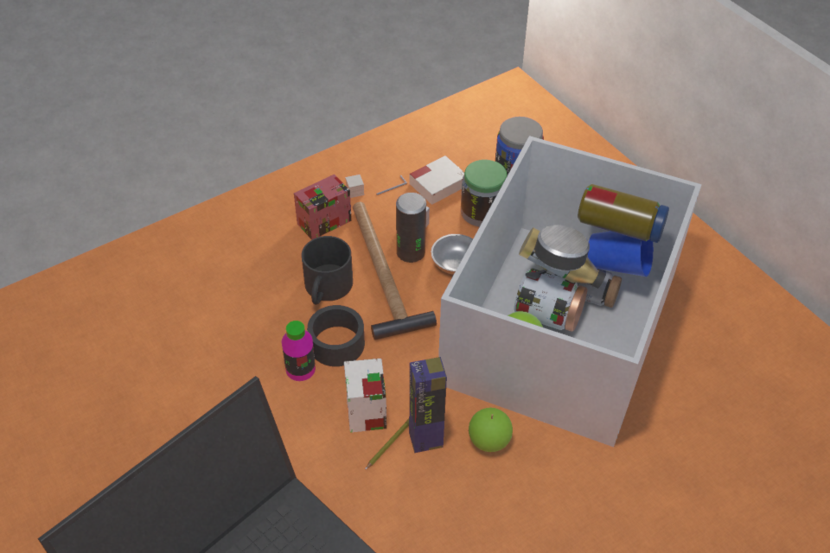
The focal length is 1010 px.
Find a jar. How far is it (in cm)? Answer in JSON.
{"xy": [622, 213], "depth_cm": 163.6}
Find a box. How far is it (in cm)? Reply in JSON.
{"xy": [322, 206], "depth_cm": 183.4}
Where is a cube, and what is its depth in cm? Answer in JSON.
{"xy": [354, 186], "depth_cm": 193.3}
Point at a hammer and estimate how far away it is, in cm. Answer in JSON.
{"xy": [388, 285], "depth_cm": 177.3}
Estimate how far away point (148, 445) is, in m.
1.584
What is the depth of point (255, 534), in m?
1.472
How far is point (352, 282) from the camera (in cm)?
179.7
